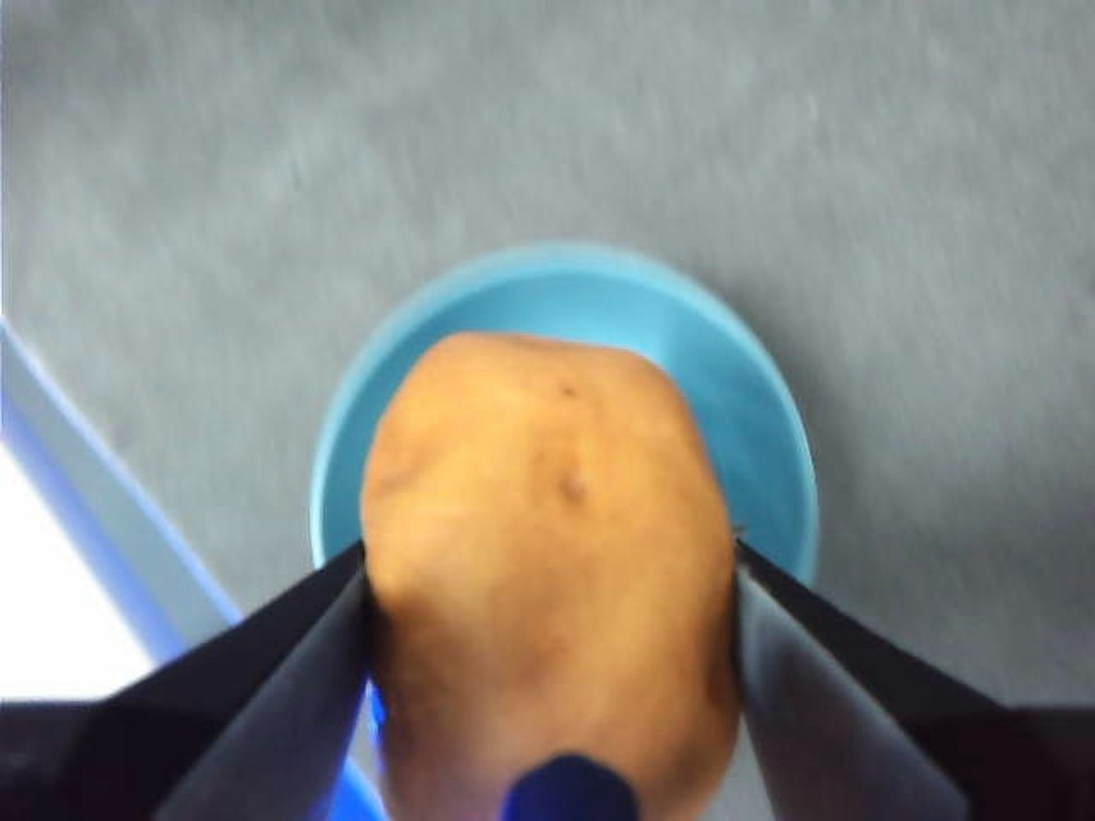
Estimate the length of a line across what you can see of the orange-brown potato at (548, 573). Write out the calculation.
Physical span ~ 6.0 cm
Edge pixels: (541, 340), (554, 755)
Apparent span = sqrt((554 - 541)**2 + (755 - 340)**2) = 415 px
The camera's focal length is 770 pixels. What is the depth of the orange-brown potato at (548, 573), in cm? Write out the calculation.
Distance = focal length * physical span / apparent span = 770 * 6.0 / 415 = 11.1 cm
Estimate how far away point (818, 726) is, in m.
0.097
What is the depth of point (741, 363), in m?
0.190
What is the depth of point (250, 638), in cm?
9.2
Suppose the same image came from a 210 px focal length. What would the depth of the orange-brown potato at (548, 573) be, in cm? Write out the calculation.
Distance = focal length * physical span / apparent span = 210 * 6.0 / 415 = 3.0 cm
